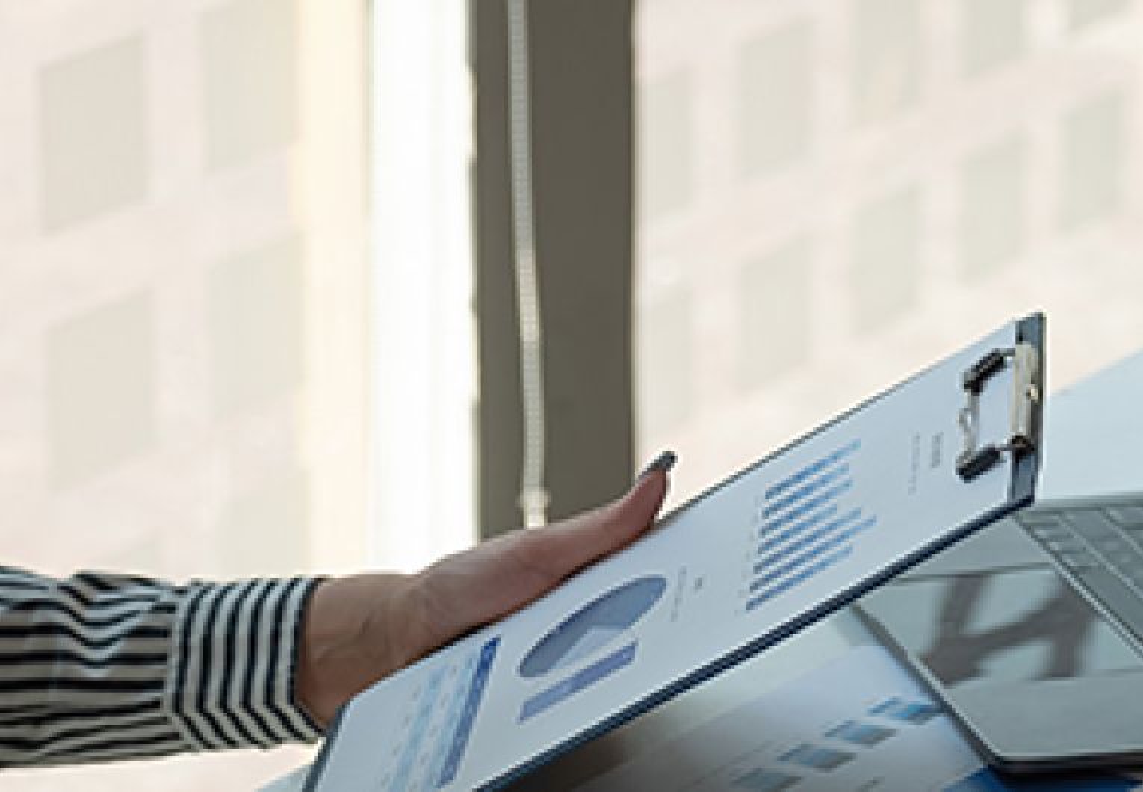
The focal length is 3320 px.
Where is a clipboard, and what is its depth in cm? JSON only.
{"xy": [711, 577], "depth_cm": 123.6}
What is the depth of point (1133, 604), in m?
1.413
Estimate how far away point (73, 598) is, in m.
1.614
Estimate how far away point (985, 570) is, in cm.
148.2
